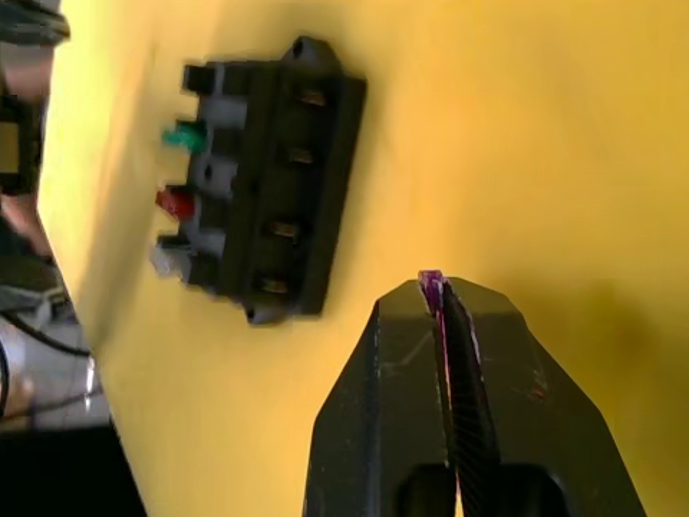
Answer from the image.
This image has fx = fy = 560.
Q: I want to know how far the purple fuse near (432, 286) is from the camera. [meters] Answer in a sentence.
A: Relative to the camera, the purple fuse near (432, 286) sits at a depth of 0.099 m.
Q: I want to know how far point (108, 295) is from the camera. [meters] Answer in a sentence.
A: Relative to the camera, point (108, 295) sits at a depth of 0.327 m.
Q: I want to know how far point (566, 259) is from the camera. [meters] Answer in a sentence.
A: Relative to the camera, point (566, 259) sits at a depth of 0.093 m.
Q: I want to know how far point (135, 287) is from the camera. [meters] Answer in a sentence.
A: Relative to the camera, point (135, 287) sits at a depth of 0.286 m.
